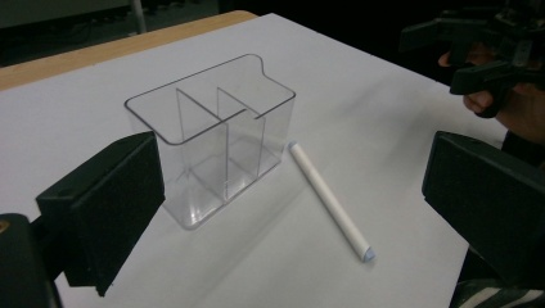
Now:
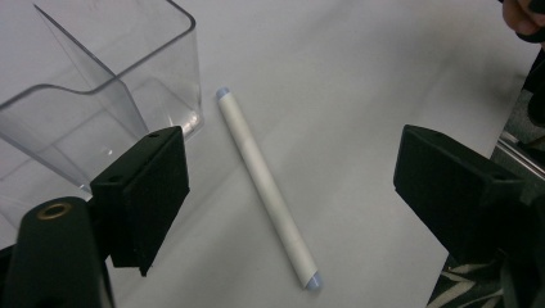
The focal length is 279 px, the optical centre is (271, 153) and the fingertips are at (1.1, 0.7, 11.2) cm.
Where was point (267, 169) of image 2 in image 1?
[327, 185]
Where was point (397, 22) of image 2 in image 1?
[401, 107]
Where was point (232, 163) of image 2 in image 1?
[301, 185]
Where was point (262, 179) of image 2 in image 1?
[325, 191]
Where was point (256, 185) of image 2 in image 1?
[320, 196]
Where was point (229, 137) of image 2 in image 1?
[299, 170]
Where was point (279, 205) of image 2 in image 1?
[338, 206]
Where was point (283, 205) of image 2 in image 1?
[340, 207]
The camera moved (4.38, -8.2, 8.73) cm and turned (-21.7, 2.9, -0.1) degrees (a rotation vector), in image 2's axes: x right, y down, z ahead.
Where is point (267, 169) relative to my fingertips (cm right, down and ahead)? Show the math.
Match in image 1: (327, 185)
Lens distortion: small
Corrected for the turn = (327, 185) rotated by (21.7, -2.9, 0.1) degrees = (314, 78)
Shift in y = 78 - 169 = -91 px
Pixels from centre = 78 - 153 = -75 px
Depth = (focal length * move down - pixels from centre * move ahead) / shift = (279 * (-8.2) - (-75) * 8.73) / (-91) = (-2287.8 - (-654.75)) / (-91) = -1633.05 / (-91) = 17.9 cm
Right of the camera = (x - centre x) * depth / focal length = (267 - 271) * 17.9 / 279 = -0.3 cm
Down from the camera = (y - centre y) * depth / focal length = (169 - 153) * 17.9 / 279 = 1.0 cm
From the fingertips = (right, down, depth) - fingertips = (-0.3, 1.0, 17.9) - (1.1, 0.7, 11.2) = (-1.4, 0.3, 6.7) cm
If I closed now, would that point be between the fingertips? no
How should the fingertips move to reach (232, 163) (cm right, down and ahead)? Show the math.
Match in image 1: (301, 185)
Lens distortion: small
Corrected for the turn = (301, 185) rotated by (21.7, -2.9, 0.1) degrees = (287, 78)
Shift in y = 78 - 163 = -85 px
Pixels from centre = 78 - 153 = -75 px
Depth = (focal length * move down - pixels from centre * move ahead) / shift = (279 * (-8.2) - (-75) * 8.73) / (-85) = (-2287.8 - (-654.75)) / (-85) = -1633.05 / (-85) = 19.2 cm
Right of the camera = (x - centre x) * depth / focal length = (232 - 271) * 19.2 / 279 = -2.7 cm
Down from the camera = (y - centre y) * depth / focal length = (163 - 153) * 19.2 / 279 = 0.7 cm
From the fingertips = (right, down, depth) - fingertips = (-2.7, 0.7, 19.2) - (1.1, 0.7, 11.2) = (-3.8, 0.0, 8.0) cm
If I closed now, would that point be between the fingertips? no
